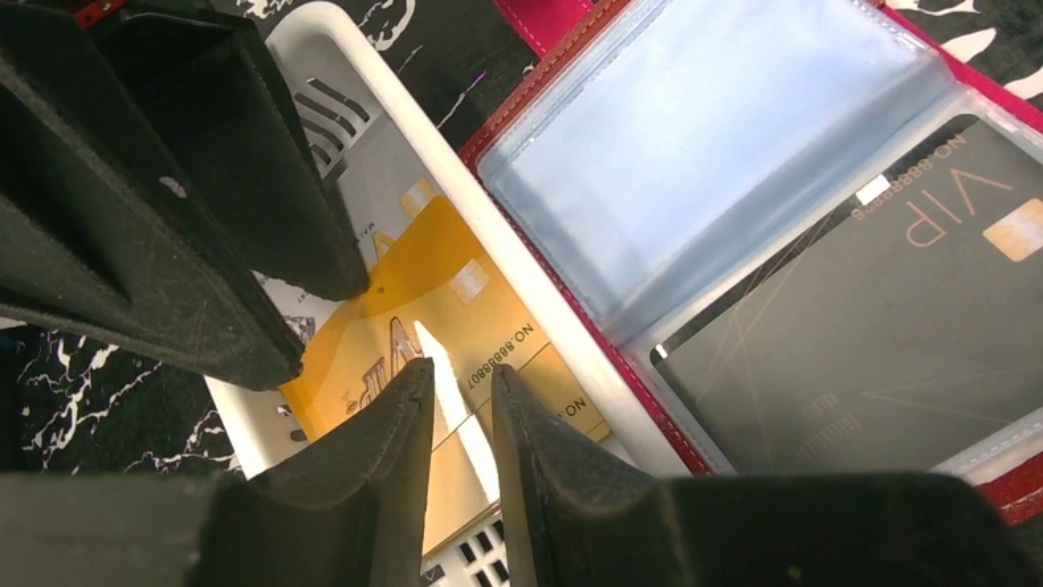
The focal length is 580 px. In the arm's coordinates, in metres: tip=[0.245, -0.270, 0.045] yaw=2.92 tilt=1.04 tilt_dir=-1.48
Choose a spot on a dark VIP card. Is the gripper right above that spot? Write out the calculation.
Dark VIP card: at (858, 363)
Where the gripper would land: (473, 373)
Gap right in the picture ≈ 0.089 m
Gap up in the picture ≈ 0.004 m
Picture right, in the arm's axes = (cos(yaw), sin(yaw)) = (cos(2.92), sin(2.92)) = (-0.976, 0.220)
Picture up, in the arm's axes = (-sin(yaw), cos(yaw)) = (-0.220, -0.976)
Move = gap right * picture right + gap up * picture up = 0.089 * (-0.976, 0.220) + 0.004 * (-0.220, -0.976) = (-0.088, 0.016) m
Target = tip + move = (0.245, -0.270) + (-0.088, 0.016) = (0.157, -0.254) m
Distance to move = sqrt((-0.088)^2 + 0.016^2) = 0.089 m
Lined up (within 0.02 m)? 0.089 >= 0.02, so no
